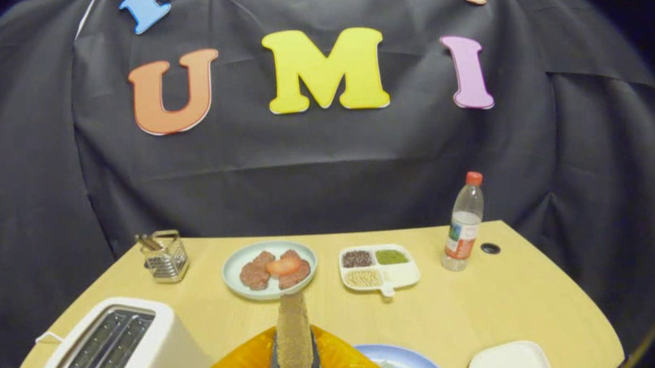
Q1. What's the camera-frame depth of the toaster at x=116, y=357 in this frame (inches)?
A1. The depth is 5 in.

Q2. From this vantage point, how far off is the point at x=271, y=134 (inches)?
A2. 29 in or so.

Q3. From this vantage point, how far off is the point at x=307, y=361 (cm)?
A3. Somewhere near 8 cm.

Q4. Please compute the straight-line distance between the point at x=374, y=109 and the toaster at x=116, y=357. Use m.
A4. Around 0.83 m, point to point.

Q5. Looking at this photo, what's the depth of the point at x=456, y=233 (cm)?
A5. About 48 cm from the camera.

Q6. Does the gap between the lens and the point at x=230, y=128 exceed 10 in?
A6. yep

